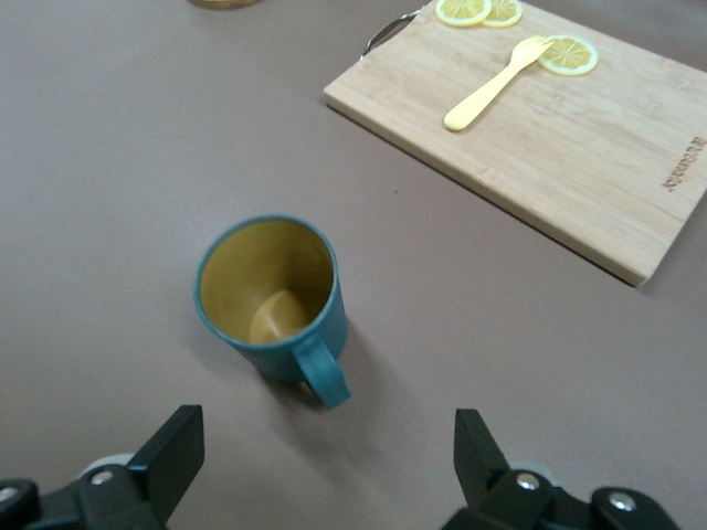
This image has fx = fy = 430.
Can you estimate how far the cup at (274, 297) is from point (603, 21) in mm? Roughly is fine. 452 mm
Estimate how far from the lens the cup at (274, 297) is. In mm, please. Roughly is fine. 325 mm
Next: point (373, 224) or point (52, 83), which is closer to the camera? Point (373, 224)
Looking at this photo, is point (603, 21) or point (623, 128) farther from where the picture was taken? Point (603, 21)
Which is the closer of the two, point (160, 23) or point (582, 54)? Point (582, 54)
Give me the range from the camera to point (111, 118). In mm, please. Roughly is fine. 447 mm
